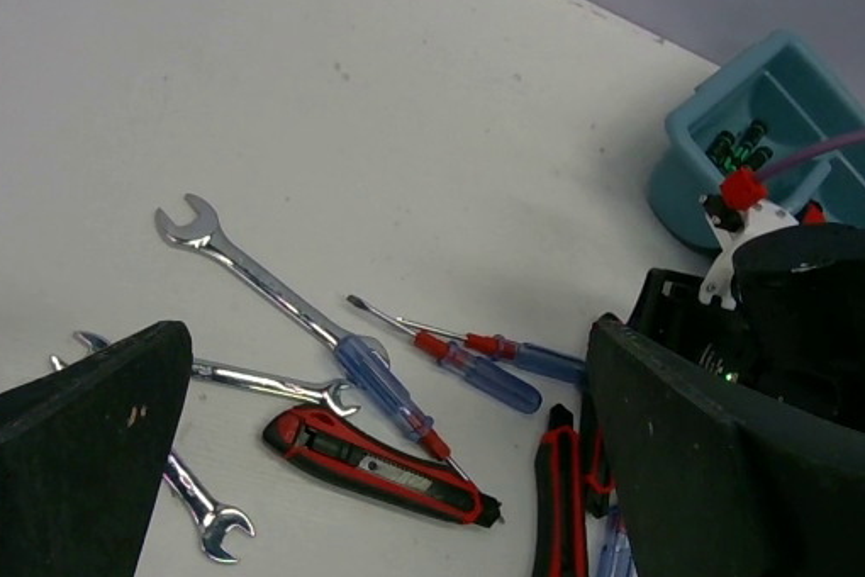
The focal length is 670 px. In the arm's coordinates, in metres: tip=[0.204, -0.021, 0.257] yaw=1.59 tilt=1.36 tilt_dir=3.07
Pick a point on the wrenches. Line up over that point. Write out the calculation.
Wrenches: at (246, 270)
Going straight down, the gripper lands at: (220, 487)
Error right in the picture ≈ 0.001 m
Error up in the picture ≈ 0.136 m
Picture right, in the arm's axes = (cos(yaw), sin(yaw)) = (cos(1.59), sin(1.59)) = (-0.019, 1.000)
Picture up, in the arm's axes = (-sin(yaw), cos(yaw)) = (-1.000, -0.019)
Move = error right × picture right + error up × picture up = 0.001 × (-0.019, 1.000) + 0.136 × (-1.000, -0.019) = (-0.136, -0.002) m
New position = tip + move = (0.204, -0.021) + (-0.136, -0.002) = (0.068, -0.023) m
Length of the move = √((-0.136)² + (-0.002)²) = 0.136 m
Lined up before the move (within 0.02 m)? 0.136 ≥ 0.02, so no
